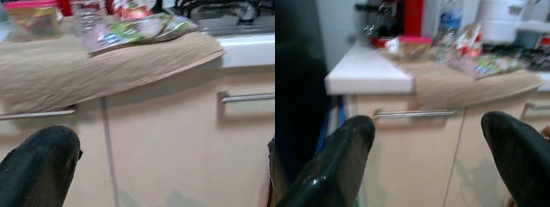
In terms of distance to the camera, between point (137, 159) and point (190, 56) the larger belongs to point (137, 159).
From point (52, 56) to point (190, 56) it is 20 centimeters.
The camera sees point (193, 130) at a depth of 49 centimeters.
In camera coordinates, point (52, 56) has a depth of 44 centimeters.
